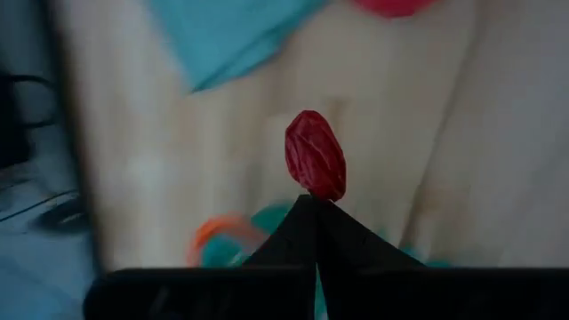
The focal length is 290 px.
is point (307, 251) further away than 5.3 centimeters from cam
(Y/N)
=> Y.
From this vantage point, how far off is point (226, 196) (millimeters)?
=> Looks like 308 millimeters.
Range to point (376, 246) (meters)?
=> Depth: 0.07 meters.
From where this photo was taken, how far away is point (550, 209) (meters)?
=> Close to 0.20 meters.
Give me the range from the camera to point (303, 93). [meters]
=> Maybe 0.24 meters.
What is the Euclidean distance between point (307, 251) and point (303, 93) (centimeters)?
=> They're about 19 centimeters apart.
